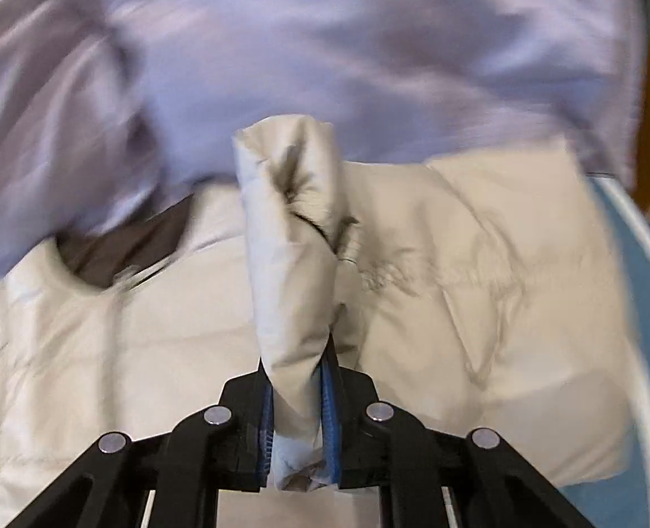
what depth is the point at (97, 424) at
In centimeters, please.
Approximately 22.5 cm.

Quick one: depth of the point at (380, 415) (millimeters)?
73 mm or so.

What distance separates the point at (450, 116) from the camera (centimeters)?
Around 27.6 cm.

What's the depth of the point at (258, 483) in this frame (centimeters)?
6.1 cm, roughly.

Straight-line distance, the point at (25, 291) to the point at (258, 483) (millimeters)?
I get 410 mm.

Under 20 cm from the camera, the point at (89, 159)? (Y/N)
N.

